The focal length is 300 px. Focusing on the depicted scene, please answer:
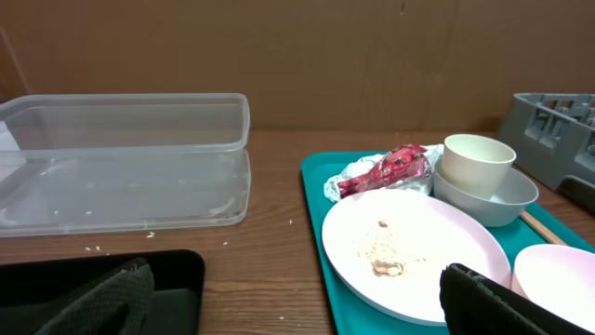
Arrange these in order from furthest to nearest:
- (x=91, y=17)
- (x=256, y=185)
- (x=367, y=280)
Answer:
(x=91, y=17) → (x=256, y=185) → (x=367, y=280)

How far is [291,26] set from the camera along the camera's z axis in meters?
0.526

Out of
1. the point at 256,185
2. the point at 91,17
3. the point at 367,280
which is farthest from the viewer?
the point at 91,17

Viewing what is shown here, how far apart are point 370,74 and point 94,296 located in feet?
1.917

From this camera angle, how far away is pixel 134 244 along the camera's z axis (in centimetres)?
33.1

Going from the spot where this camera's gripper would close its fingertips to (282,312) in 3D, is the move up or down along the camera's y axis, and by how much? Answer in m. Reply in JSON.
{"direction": "down", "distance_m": 0.095}

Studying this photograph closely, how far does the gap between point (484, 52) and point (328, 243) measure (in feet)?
1.698

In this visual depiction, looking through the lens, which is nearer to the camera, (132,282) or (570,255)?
(132,282)

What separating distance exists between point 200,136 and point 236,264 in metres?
0.255

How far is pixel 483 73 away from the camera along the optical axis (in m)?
0.598

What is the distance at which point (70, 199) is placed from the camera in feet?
1.125

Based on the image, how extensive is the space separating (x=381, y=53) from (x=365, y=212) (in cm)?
33.7

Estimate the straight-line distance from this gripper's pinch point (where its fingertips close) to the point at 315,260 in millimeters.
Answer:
238

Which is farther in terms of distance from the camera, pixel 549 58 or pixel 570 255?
pixel 549 58

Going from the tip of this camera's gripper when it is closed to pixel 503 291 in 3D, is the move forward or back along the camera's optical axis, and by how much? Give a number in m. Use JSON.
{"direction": "back", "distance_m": 0.023}

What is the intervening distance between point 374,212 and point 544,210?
0.228 meters

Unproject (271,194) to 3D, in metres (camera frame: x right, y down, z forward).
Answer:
(-0.037, 0.037, 0.422)

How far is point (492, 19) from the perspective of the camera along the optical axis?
544 millimetres

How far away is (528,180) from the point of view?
381mm

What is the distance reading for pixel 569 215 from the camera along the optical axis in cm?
41.0

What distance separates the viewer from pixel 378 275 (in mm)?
296

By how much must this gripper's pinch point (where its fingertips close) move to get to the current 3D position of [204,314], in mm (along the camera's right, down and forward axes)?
(-82, 94, 169)

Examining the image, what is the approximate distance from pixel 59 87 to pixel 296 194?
0.500 metres

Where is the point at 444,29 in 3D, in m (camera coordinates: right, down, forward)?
(0.267, -0.254, 0.546)

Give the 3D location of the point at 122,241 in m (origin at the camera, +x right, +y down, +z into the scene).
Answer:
(-0.196, 0.081, 0.333)

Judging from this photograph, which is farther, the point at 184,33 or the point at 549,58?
the point at 549,58

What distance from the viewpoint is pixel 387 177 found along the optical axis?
1.299 feet
